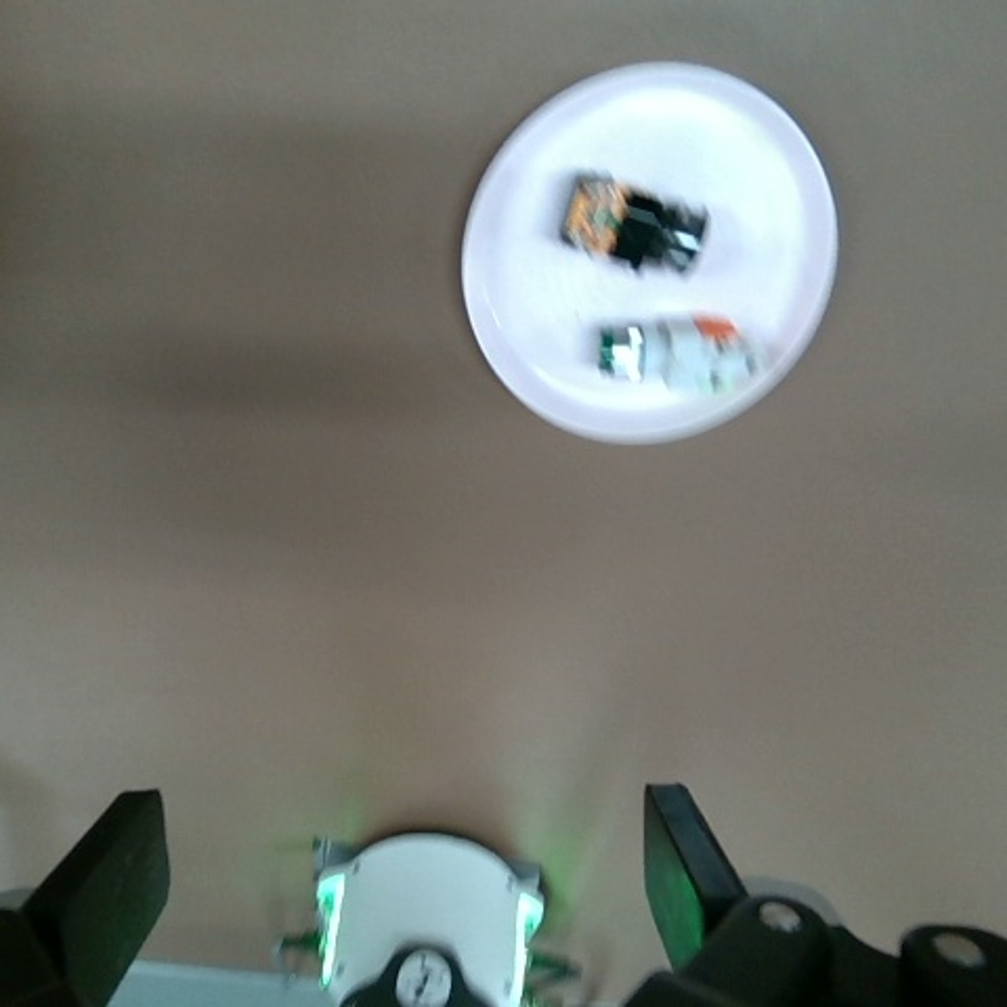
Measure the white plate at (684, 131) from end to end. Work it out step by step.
Real size ≈ 18.4 cm
Endpoints: (512, 390), (786, 116)
Apparent size = √((786 − 512)² + (390 − 116)²) = 387 px
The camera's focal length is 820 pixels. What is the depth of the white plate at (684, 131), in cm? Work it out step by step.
Depth = focal length × real size / apparent size = 820 × 18.4 / 387 = 39.0 cm
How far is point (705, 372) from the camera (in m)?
0.41
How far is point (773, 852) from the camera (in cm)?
63.7
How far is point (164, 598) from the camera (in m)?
0.54
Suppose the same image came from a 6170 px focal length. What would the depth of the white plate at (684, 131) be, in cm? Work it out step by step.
Depth = focal length × real size / apparent size = 6170 × 18.4 / 387 = 293.4 cm
